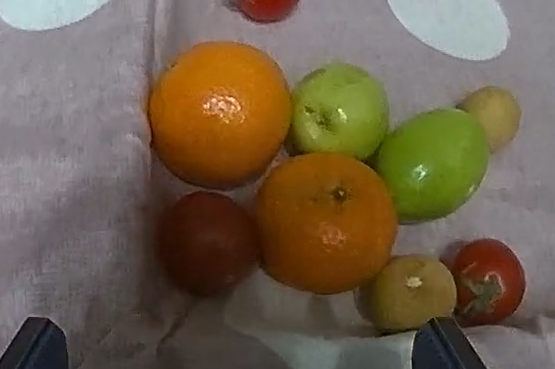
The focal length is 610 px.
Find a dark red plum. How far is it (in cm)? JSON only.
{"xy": [208, 241], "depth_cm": 16.8}
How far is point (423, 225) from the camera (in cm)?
20.9
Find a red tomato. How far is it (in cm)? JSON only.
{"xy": [491, 278], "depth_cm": 17.6}
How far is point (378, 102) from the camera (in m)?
0.200
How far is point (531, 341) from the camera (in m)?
0.153
